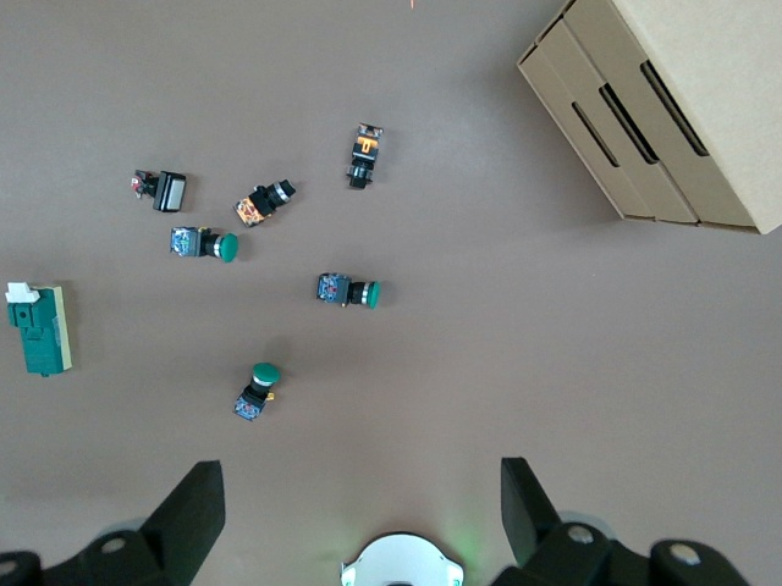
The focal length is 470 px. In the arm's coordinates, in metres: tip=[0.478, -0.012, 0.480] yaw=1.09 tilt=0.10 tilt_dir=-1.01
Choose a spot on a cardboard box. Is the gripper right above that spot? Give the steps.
Cardboard box: pixel (666, 105)
Spot straight below the gripper: (399, 268)
Gap right in the picture ≈ 0.218 m
Gap up in the picture ≈ 0.163 m
Picture right, in the arm's axes = (cos(yaw), sin(yaw)) = (cos(1.09), sin(1.09)) = (0.462, 0.887)
Picture up, in the arm's axes = (-sin(yaw), cos(yaw)) = (-0.887, 0.462)
Move = gap right × picture right + gap up × picture up = 0.218 × (0.462, 0.887) + 0.163 × (-0.887, 0.462) = (-0.044, 0.269) m
New position = tip + move = (0.478, -0.012) + (-0.044, 0.269) = (0.434, 0.257) m
Distance to move = √((-0.044)² + 0.269²) = 0.273 m
Lined up (within 0.02 m)? 0.273 ≥ 0.02, so no
